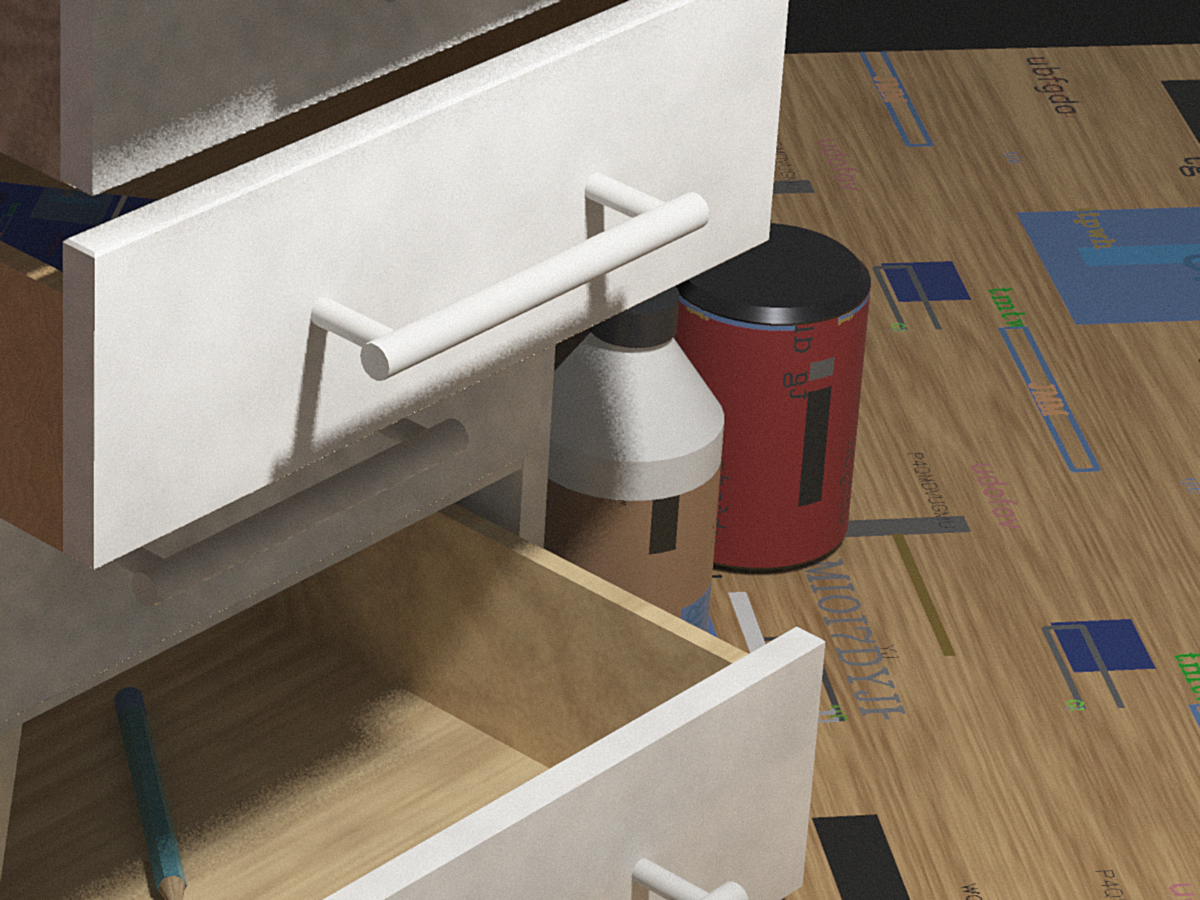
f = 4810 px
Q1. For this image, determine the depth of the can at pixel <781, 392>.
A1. 1.71m

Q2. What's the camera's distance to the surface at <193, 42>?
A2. 1.23m

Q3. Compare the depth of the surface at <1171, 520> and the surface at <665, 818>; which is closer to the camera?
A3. the surface at <665, 818>

